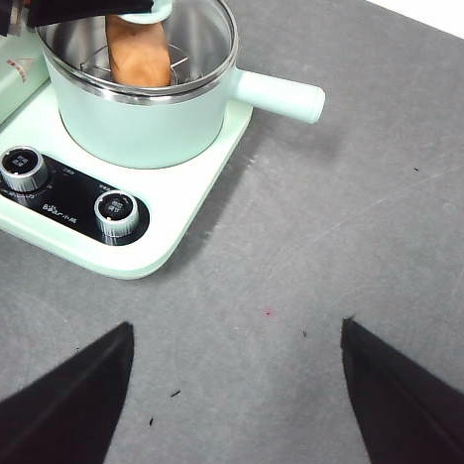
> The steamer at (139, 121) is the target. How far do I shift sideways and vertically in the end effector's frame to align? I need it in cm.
Shift 7.6 cm left and 2.4 cm up.
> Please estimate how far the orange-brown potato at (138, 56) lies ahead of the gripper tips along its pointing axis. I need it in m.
About 0.280 m, forward only.
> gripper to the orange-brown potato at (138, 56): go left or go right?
Left for the orange-brown potato at (138, 56).
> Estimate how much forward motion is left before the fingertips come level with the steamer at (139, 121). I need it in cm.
Still 24.7 cm.
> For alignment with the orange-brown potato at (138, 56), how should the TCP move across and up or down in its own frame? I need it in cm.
Go 7.9 cm left and 7.1 cm up.
